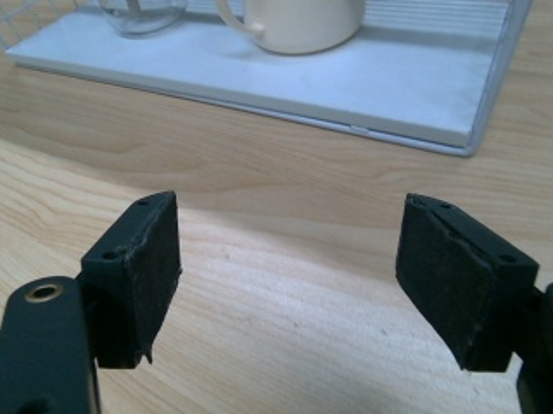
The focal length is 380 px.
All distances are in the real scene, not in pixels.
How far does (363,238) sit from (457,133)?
0.242ft

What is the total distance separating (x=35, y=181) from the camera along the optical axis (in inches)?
8.97

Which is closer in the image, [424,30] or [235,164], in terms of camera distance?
[235,164]

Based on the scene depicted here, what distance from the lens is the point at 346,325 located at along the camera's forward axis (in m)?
0.150

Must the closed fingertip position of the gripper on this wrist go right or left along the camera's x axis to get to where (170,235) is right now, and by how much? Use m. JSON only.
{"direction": "left", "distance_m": 0.030}

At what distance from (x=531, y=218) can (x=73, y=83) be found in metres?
0.332

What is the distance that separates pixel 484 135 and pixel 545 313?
0.166 meters

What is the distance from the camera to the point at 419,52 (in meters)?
0.238

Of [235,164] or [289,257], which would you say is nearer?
[289,257]

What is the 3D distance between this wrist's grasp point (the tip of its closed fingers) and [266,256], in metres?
0.064

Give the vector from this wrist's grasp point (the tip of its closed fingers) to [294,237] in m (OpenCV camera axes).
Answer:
(0.005, 0.006, 0.067)

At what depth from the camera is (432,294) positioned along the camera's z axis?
0.091 meters

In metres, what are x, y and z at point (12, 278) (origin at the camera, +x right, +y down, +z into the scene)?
(-0.133, 0.036, 0.182)

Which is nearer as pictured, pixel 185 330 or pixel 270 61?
pixel 185 330

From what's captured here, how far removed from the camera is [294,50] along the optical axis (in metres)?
0.249

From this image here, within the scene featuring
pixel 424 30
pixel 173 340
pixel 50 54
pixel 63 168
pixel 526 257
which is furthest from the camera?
pixel 50 54

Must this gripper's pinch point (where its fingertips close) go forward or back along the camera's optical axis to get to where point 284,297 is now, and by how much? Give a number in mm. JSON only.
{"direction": "forward", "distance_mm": 47}

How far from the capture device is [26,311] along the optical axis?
0.198ft

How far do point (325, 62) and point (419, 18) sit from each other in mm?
82

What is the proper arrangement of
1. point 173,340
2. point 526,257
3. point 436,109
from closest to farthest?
point 526,257, point 173,340, point 436,109

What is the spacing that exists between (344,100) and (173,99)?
0.415 ft

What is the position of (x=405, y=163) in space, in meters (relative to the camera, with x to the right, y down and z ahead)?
(0.068, -0.023, 0.202)

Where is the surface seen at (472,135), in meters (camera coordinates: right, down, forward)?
(0.097, -0.035, 0.190)

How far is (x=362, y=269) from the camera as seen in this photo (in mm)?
165

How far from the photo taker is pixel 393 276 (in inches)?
6.35

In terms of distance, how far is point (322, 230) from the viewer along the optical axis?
0.592 ft

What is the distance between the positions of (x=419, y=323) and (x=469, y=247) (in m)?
0.079
